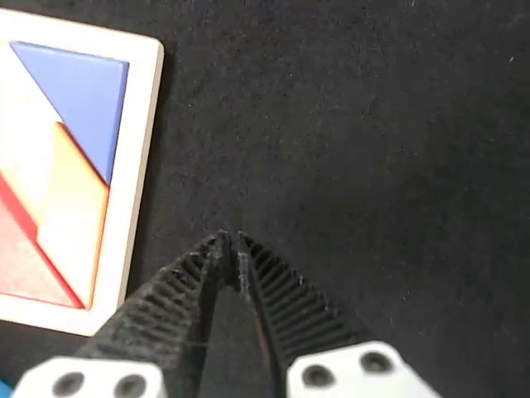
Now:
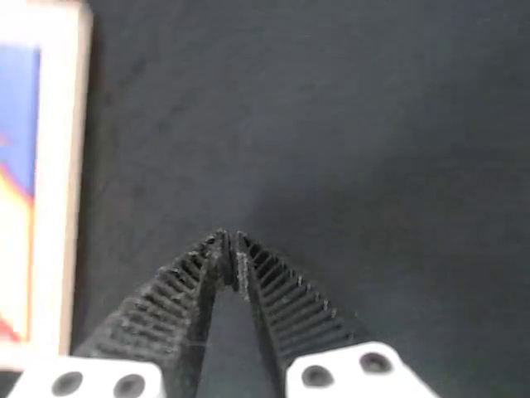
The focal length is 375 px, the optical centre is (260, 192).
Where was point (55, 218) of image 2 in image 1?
[124, 208]
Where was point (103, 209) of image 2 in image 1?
[161, 204]
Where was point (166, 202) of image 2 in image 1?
[212, 202]
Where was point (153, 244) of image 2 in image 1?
[198, 235]
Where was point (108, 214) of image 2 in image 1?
[164, 208]
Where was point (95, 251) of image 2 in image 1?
[151, 238]
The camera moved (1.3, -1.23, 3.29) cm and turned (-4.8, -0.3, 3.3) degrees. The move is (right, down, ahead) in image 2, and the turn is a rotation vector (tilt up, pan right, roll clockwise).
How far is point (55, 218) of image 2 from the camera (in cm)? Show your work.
Match in image 1: (124, 208)
Lens distortion: small
Corrected for the turn = (124, 208) rotated by (4.8, 0.3, -3.3) degrees = (127, 184)
Disparity in x = 127 − 55 = 72 px
Pixels from centre = 127 − 260 = -133 px
Depth = (focal length × move right − pixels from centre × move ahead) / disparity = (375 × 1.3 − (-133) × 3.29) / 72 = (487.5 − (-437.57)) / 72 = 925.07 / 72 = 12.8 cm
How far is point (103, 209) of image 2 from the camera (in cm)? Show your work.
Match in image 1: (161, 204)
Lens distortion: small
Corrected for the turn = (161, 204) rotated by (4.8, 0.3, -3.3) degrees = (163, 178)
Disparity in x = 163 − 103 = 60 px
Pixels from centre = 163 − 260 = -97 px
Depth = (focal length × move right − pixels from centre × move ahead) / disparity = (375 × 1.3 − (-97) × 3.29) / 60 = (487.5 − (-319.13)) / 60 = 806.63 / 60 = 13.4 cm
